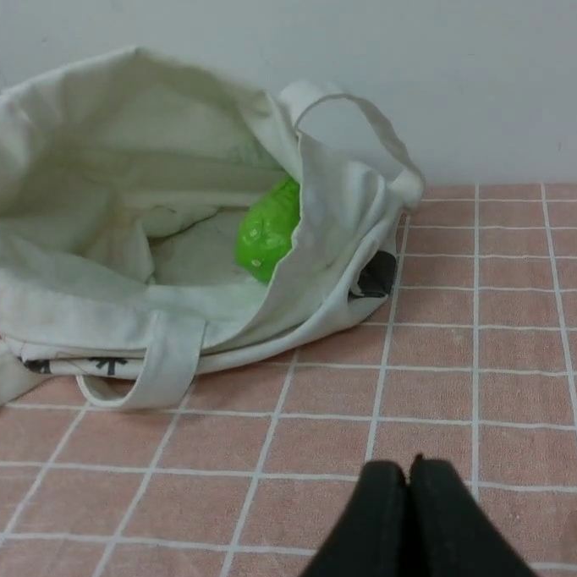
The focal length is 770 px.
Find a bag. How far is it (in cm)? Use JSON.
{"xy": [78, 314], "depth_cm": 37.3}
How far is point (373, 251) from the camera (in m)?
0.440
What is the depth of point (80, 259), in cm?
43.4
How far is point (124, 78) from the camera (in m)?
0.425
